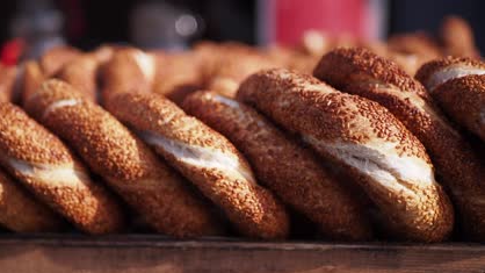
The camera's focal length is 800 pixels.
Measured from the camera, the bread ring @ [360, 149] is 42.2 cm away.
